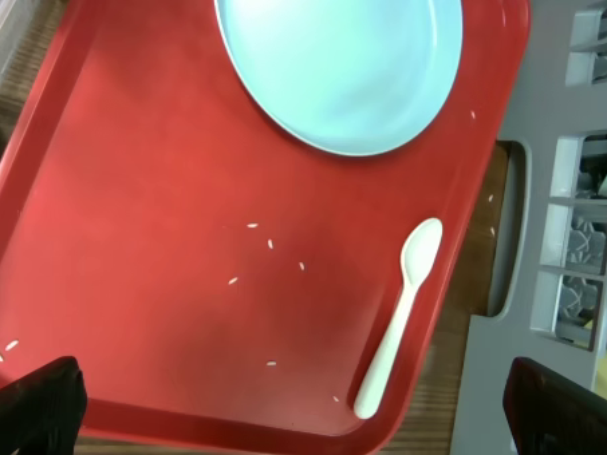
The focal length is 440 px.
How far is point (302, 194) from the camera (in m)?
0.292
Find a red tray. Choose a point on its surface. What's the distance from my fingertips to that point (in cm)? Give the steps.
Where the fingertips would meet: pixel (293, 379), depth ≈ 9.5 cm
Red tray: pixel (150, 163), depth ≈ 24.8 cm
Forward = object depth - fingertip depth = 24.8 - 9.5 = 15.3 cm
Right of the fingertips ≈ -8.3 cm
Down from the fingertips ≈ -6.9 cm
Distance = √(forward² + right² + down²) = √(15.3² + (-8.3)² + (-6.9)²) = 18.7 cm
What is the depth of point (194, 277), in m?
0.264
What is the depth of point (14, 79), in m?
0.217
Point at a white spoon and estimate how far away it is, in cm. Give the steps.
Location: (421, 246)
Edges: (359, 416), (431, 218)
Apparent span = √((431 - 359)² + (416 - 218)²) = 211 px
True span ≈ 15.7 cm
Depth = focal length × true span / apparent span = 440 × 15.7 / 211 = 32.7 cm
